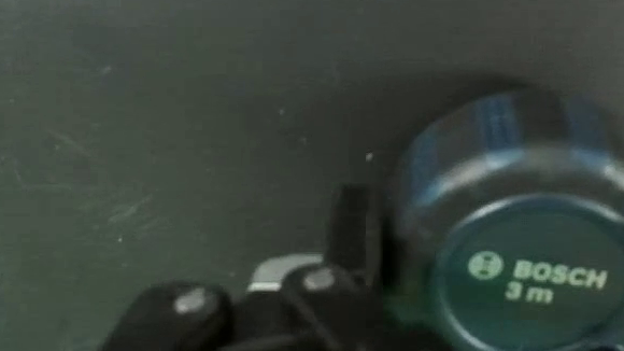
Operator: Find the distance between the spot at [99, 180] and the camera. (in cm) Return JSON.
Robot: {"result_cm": 19.1}
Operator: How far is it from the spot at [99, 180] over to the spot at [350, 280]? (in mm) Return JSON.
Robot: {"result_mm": 89}
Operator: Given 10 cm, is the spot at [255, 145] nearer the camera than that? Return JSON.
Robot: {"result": false}
